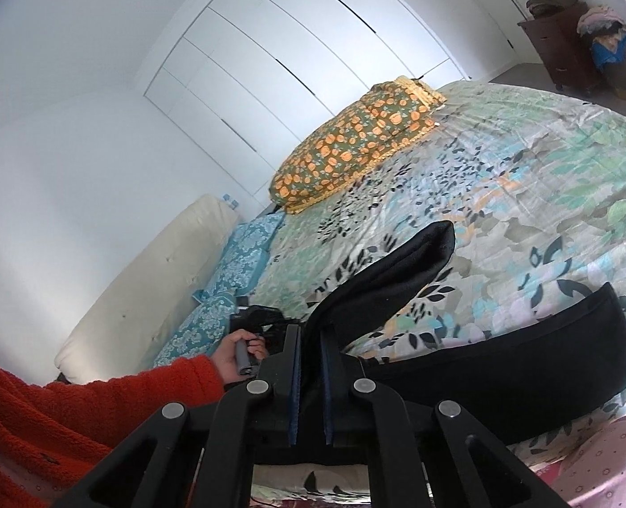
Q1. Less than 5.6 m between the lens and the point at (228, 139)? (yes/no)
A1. yes

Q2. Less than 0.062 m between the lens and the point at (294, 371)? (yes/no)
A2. no

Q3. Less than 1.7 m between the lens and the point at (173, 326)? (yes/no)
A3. yes

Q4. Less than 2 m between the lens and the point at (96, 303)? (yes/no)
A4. yes

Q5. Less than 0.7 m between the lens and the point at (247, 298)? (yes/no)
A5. no

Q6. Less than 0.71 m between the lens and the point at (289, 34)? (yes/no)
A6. no

